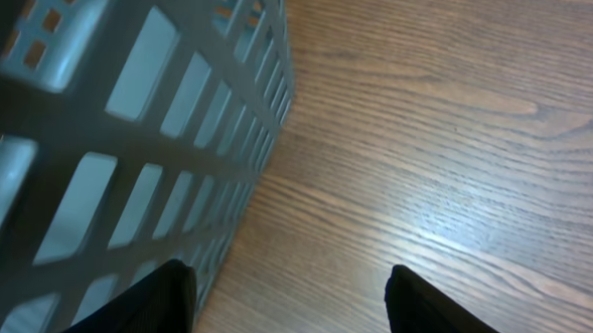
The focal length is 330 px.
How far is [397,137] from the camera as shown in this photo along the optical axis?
27.3cm

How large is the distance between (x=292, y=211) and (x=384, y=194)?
0.254 ft

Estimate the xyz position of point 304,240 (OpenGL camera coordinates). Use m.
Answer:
(0.007, -0.062, -0.275)

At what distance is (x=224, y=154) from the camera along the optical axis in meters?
0.187

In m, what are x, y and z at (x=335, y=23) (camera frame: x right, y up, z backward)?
(0.036, 0.130, -0.297)

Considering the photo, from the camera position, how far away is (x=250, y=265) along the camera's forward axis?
281 millimetres

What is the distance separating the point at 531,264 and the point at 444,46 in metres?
0.183

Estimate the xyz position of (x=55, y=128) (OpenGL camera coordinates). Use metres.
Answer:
(-0.059, 0.009, -0.077)

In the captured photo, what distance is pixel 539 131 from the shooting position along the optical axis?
254 mm

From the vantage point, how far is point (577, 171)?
24.6 centimetres

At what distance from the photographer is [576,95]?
0.832 feet

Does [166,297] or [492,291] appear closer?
[166,297]

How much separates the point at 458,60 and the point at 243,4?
0.676 feet

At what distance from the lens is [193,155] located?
0.152 meters

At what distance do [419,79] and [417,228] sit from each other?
12.4 centimetres

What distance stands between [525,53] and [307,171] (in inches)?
7.85

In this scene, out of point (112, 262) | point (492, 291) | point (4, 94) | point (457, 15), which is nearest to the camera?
point (4, 94)

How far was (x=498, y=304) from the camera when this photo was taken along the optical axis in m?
0.243

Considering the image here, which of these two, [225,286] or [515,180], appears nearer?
[515,180]

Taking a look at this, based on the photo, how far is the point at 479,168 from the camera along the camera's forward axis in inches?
10.17

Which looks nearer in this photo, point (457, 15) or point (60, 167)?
point (60, 167)

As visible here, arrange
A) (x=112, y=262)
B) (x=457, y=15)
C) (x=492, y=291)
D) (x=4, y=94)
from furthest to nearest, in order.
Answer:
(x=457, y=15)
(x=492, y=291)
(x=112, y=262)
(x=4, y=94)

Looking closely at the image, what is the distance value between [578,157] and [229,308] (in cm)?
30.0
